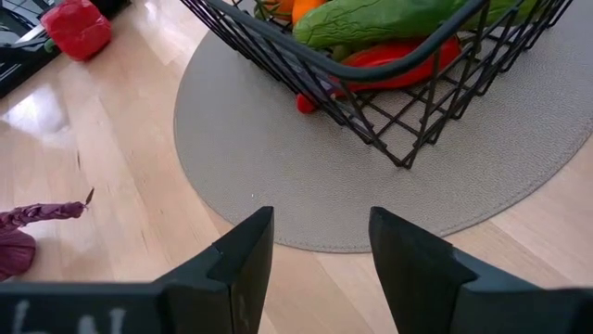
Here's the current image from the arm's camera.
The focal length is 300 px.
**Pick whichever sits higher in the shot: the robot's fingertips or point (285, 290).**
The robot's fingertips are higher in the shot.

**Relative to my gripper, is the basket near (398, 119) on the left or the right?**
I'd say right.

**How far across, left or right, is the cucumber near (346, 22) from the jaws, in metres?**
It comes to 0.026 metres right.

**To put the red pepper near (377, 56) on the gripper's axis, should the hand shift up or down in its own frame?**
Shift up.

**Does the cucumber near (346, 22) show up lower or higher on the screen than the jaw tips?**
In the camera image, the cucumber near (346, 22) appears higher than the jaw tips.

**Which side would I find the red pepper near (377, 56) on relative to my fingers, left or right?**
I'd say right.

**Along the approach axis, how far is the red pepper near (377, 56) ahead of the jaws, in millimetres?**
Estimated 143 millimetres.

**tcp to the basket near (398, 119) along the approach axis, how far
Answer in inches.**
Around 5.1 inches to go.

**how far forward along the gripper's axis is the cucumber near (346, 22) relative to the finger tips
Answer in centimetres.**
Looks like 14.6 centimetres.

